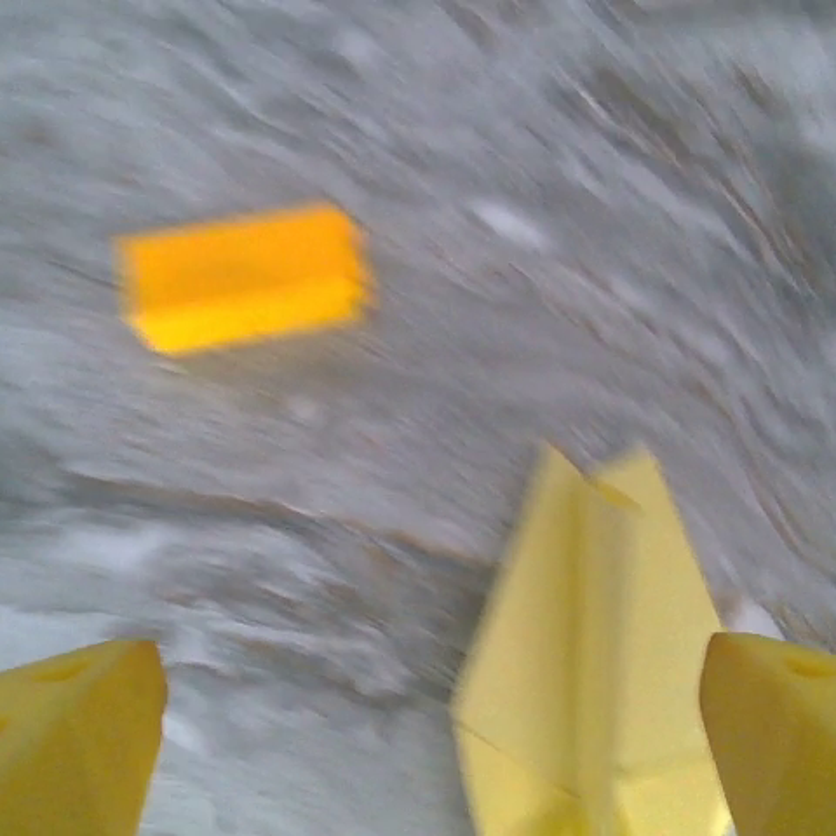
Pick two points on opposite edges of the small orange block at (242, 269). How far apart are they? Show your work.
Real size ~ 4.5 cm
Endpoints: (234, 220), (255, 342)
Size in the image = sqrt((255 - 234)**2 + (342 - 220)**2) = 124 px
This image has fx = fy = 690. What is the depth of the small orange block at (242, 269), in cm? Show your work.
Depth = focal length * real size / size in the image = 690 * 4.5 / 124 = 25.0 cm
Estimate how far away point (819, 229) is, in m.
0.288
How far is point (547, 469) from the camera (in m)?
0.253
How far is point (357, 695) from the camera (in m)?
0.228
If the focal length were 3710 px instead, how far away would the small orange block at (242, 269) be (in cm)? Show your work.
Depth = focal length * real size / size in the image = 3710 * 4.5 / 124 = 134.6 cm
